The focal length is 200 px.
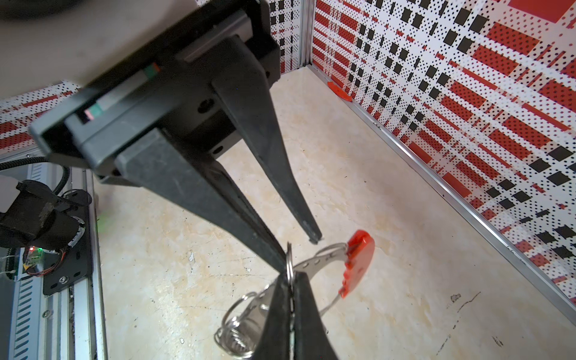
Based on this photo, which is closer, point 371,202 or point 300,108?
point 371,202

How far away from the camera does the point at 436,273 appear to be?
1.296ft

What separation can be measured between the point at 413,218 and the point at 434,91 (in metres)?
0.28

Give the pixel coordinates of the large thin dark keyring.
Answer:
[290,264]

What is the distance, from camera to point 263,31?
9.5 centimetres

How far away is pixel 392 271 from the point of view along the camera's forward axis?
0.40 metres

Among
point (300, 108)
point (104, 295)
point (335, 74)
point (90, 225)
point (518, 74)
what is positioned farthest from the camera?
point (335, 74)

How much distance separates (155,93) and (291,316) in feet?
0.31

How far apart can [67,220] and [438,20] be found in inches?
32.09

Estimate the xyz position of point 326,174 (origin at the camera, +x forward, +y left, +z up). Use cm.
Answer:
(50.8, -8.9, 0.3)

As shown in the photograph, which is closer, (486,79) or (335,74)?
(486,79)

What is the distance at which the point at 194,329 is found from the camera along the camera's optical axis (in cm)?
34.3

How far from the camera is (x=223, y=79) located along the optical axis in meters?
0.08

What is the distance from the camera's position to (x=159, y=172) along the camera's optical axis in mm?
75

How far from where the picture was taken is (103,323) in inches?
13.60

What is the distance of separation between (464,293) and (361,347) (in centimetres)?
22.0

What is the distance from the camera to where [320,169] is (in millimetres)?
515

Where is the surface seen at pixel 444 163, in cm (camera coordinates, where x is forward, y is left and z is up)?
(51.9, -39.4, 3.1)
